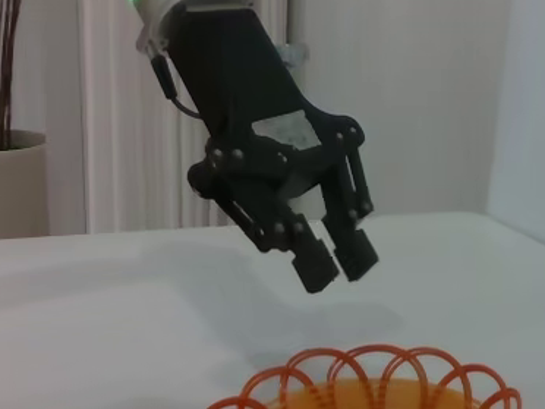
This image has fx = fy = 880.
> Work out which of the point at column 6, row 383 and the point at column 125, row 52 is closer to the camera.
point at column 6, row 383
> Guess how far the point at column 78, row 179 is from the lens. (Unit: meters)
1.77
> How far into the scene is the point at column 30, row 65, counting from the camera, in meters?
2.47
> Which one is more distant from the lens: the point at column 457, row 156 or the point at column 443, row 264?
point at column 457, row 156
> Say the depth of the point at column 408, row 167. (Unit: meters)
1.30
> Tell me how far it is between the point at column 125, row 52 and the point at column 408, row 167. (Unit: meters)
0.65
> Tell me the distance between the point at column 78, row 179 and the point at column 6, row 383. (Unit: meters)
1.30
